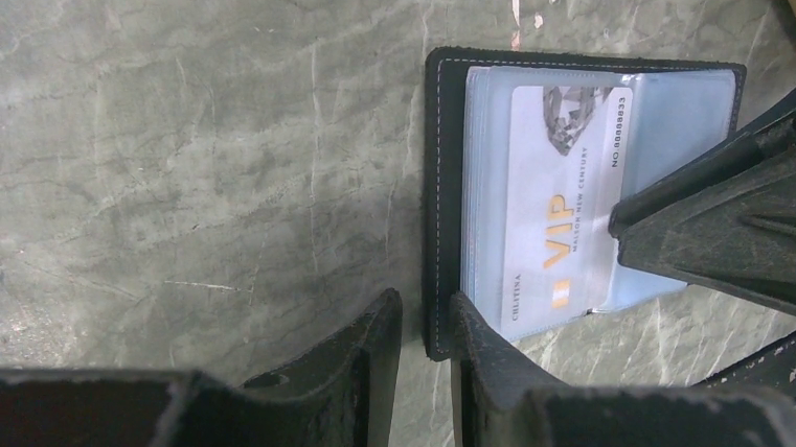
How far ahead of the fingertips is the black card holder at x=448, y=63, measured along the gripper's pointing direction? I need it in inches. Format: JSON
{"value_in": 1.8}
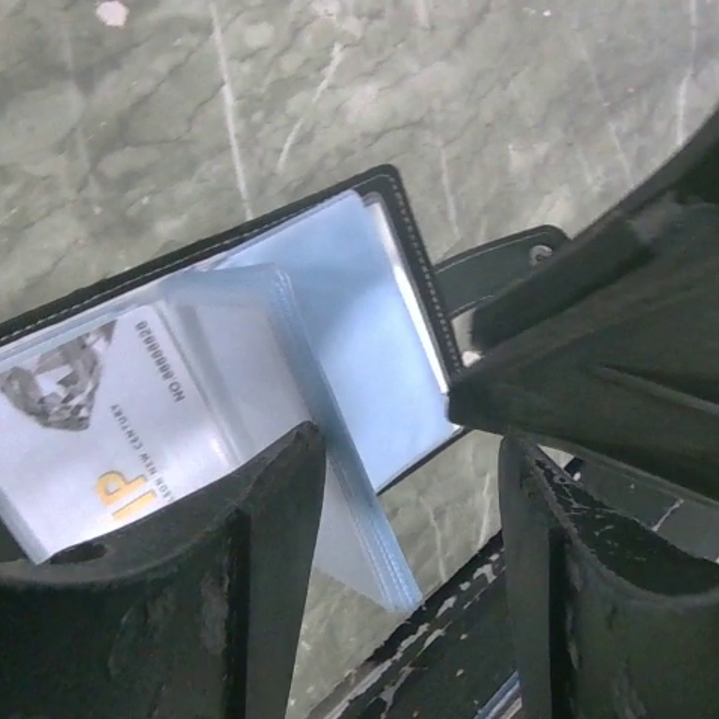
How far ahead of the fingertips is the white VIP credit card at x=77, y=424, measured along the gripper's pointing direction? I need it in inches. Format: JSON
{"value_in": 0.6}
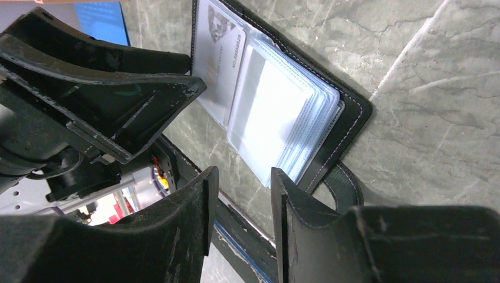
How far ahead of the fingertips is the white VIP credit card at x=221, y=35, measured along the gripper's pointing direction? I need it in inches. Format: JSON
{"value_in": 3.5}
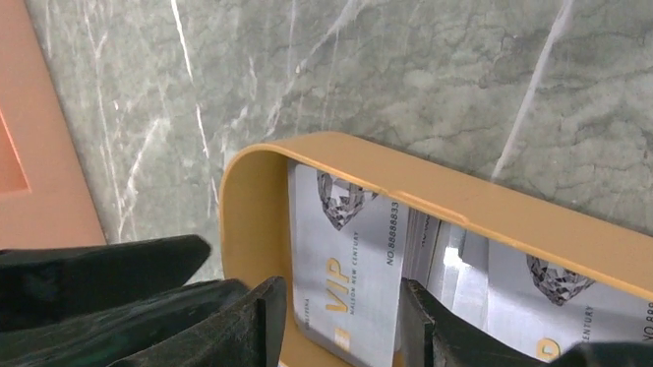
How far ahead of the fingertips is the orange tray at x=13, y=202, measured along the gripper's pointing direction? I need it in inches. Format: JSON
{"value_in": 6.1}
